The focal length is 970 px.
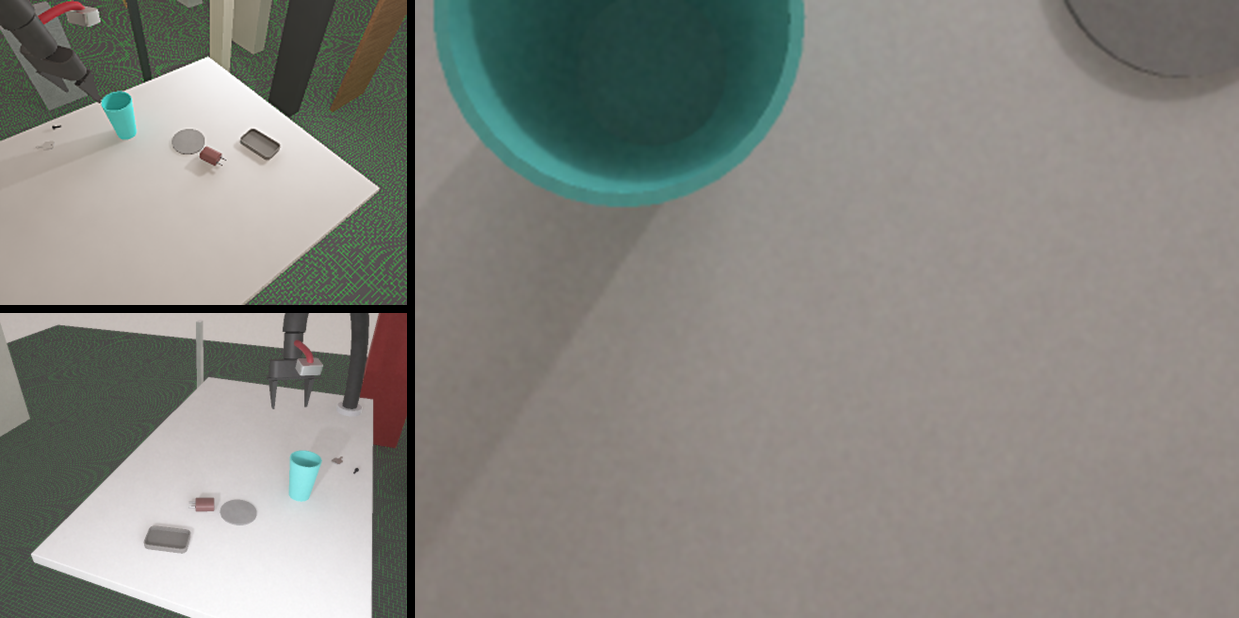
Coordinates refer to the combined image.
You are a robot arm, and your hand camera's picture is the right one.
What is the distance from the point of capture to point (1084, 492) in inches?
13.70

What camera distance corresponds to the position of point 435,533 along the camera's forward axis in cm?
32.2

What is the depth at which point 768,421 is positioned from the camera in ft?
1.084

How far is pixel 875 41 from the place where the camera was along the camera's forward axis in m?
0.316

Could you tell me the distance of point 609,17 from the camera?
0.986ft

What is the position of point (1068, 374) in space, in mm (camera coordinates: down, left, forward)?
(23, -82, 341)

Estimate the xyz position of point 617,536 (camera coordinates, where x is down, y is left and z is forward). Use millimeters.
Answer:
(79, 73, 330)

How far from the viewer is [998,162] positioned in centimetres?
32.7

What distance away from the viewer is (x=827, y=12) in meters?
0.313

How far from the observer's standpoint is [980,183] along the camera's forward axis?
12.87 inches

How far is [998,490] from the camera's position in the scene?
1.129 feet
